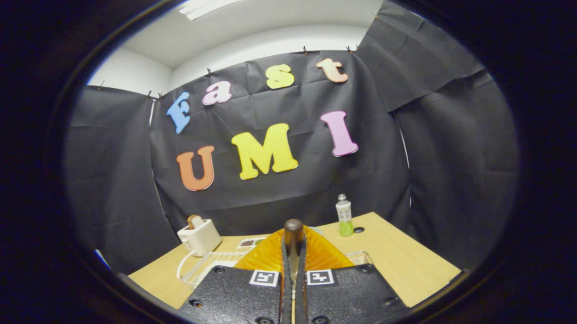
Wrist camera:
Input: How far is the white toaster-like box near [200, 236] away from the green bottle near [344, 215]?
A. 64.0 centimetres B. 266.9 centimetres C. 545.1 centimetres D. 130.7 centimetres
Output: A. 64.0 centimetres
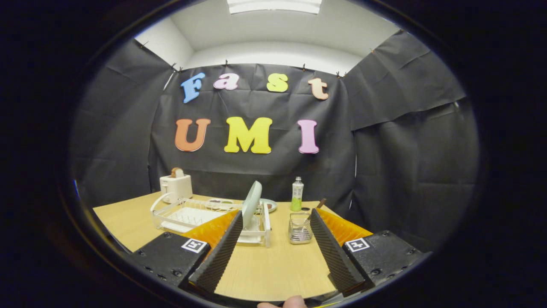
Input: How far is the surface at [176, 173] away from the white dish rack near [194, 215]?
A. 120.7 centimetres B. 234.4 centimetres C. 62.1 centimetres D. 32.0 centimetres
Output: D. 32.0 centimetres
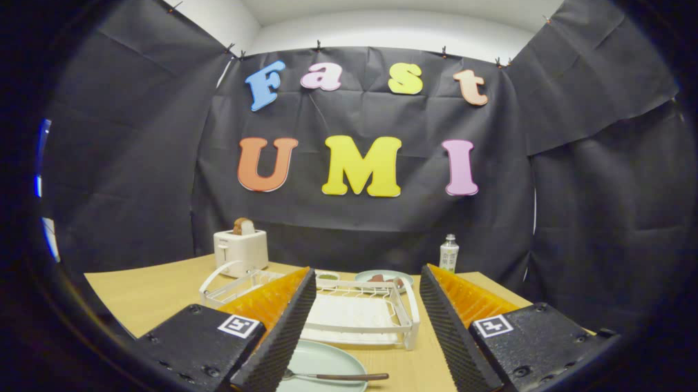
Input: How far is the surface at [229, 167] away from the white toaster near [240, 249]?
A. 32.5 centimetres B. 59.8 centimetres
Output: B. 59.8 centimetres
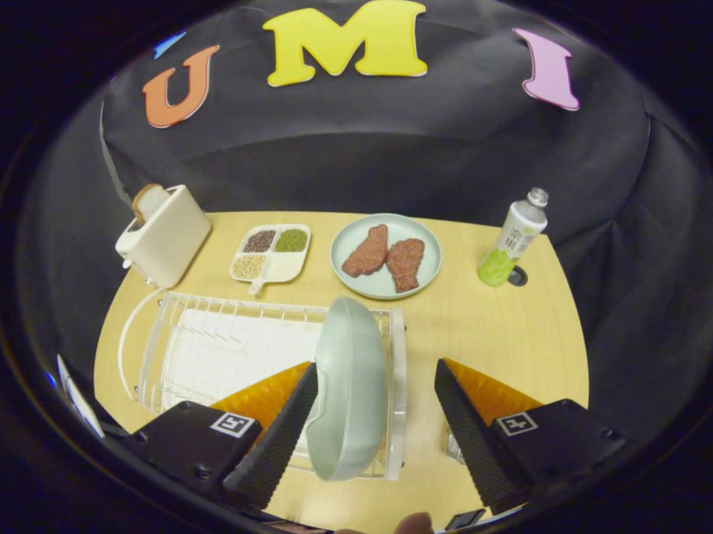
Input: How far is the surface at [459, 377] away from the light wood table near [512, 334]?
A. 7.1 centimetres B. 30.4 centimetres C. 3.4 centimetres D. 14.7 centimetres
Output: B. 30.4 centimetres
